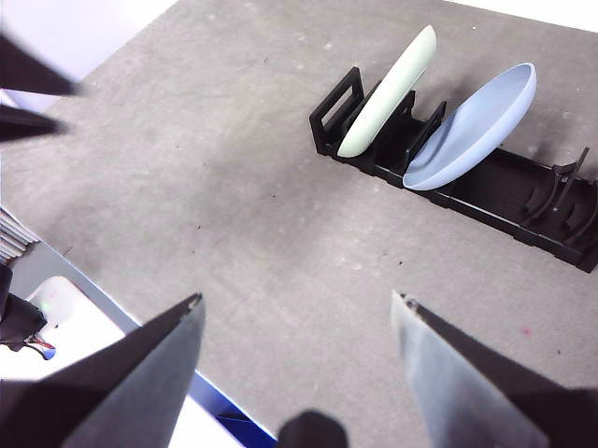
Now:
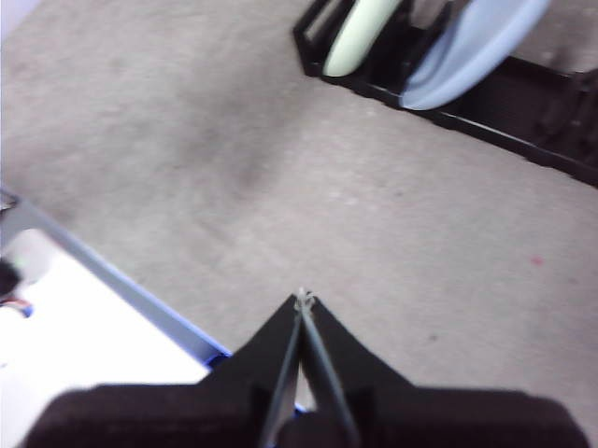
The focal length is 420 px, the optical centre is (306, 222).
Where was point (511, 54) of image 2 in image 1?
[499, 147]
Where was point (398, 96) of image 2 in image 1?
[400, 177]
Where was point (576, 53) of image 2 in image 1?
[555, 149]
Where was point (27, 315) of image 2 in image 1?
[48, 358]
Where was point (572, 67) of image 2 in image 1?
[551, 160]
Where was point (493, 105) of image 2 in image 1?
[484, 189]
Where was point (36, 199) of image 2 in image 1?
[66, 249]
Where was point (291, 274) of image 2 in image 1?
[298, 332]
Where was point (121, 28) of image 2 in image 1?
[157, 103]
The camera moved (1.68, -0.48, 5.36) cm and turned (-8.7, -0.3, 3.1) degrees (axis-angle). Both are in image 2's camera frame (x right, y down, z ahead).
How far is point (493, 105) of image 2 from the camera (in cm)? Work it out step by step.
Same point in image 1: (484, 189)
Lens distortion: small
With the camera's turn undone = (484, 189) rotated by (8.7, 0.3, -3.1) degrees = (487, 113)
Shift in y = 113 - 105 = 8 px, too small to triangulate
Depth by eye ≈ 50.7 cm
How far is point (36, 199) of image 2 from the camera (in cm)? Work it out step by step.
Same point in image 1: (66, 249)
Lens distortion: small
With the camera's turn undone = (66, 249) rotated by (8.7, 0.3, -3.1) degrees = (69, 198)
Shift in x = 69 - 36 = 33 px
Pixels from centre = 69 - 306 = -237 px
Depth = (focal length · move right - pixels from centre · move ahead) / shift = (420 · 1.68 - (-237) · 5.36) / 33 = (705.6 - (-1270.32)) / 33 = 1975.92 / 33 = 59.9 cm
